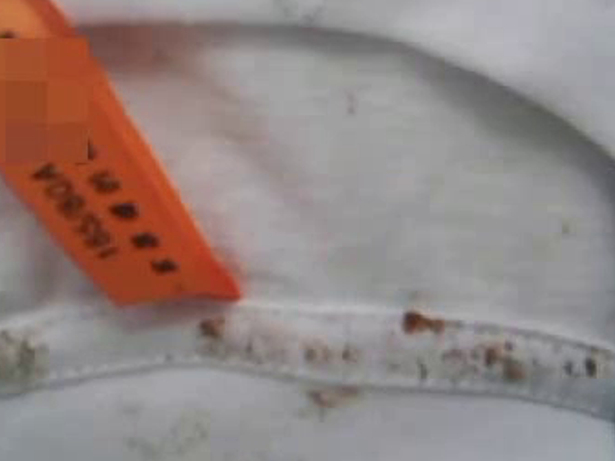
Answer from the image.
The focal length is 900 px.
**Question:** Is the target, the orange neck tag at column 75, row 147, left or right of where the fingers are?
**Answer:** left

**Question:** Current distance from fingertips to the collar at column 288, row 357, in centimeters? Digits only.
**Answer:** 0.4

